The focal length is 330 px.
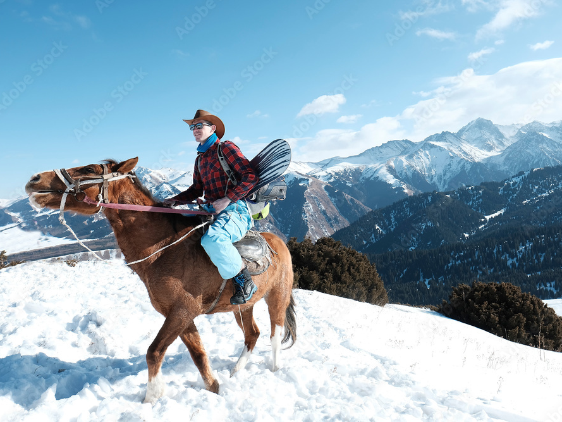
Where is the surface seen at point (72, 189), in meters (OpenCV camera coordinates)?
(-2.11, -0.22, 3.31)

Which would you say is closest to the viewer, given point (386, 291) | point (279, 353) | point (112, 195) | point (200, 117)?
point (112, 195)

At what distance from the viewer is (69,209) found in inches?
133

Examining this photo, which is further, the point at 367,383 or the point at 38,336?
the point at 38,336

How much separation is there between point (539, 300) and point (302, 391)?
18.1m

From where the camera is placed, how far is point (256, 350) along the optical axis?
5923 millimetres

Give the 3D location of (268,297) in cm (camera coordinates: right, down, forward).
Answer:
(-20, 141, 535)

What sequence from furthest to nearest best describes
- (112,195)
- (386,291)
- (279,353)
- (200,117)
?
(386,291)
(279,353)
(200,117)
(112,195)

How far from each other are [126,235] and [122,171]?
2.37ft

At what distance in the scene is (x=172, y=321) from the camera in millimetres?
3854

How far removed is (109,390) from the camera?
421 centimetres

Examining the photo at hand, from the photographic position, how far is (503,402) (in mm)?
4276

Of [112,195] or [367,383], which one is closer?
[112,195]

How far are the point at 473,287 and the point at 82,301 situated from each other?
18.2 m

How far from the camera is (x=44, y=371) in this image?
458 centimetres

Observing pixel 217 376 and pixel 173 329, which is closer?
pixel 173 329

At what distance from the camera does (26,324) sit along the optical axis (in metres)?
6.04

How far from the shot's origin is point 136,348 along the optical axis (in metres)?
5.92

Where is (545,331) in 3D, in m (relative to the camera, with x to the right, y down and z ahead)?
(12.49, 5.69, 15.80)

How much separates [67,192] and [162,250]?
114 centimetres

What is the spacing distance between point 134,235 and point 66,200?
0.78 metres

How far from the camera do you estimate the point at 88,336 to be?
5.95m

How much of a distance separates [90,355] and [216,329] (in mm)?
2374
